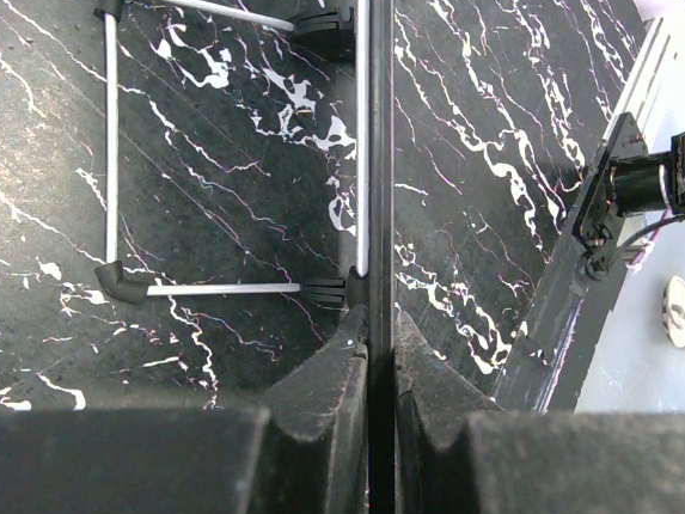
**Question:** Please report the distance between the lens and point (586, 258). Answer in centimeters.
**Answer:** 51.8

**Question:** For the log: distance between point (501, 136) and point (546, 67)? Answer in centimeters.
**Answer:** 11.3

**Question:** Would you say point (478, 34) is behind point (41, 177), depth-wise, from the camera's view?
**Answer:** Yes

